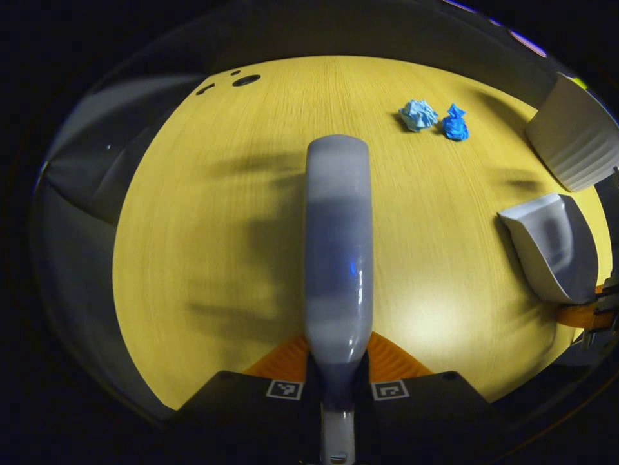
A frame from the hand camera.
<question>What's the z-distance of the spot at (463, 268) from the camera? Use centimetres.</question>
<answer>Approximately 14.6 cm</answer>
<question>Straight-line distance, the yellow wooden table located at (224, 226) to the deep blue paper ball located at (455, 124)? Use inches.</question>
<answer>Approximately 11.2 in</answer>
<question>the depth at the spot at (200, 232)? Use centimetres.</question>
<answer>Approximately 18.2 cm</answer>
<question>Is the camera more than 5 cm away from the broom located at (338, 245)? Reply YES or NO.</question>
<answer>YES</answer>
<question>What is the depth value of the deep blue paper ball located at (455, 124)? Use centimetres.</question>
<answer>Approximately 16.7 cm</answer>
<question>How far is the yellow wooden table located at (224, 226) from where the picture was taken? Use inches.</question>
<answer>Approximately 7.1 in</answer>
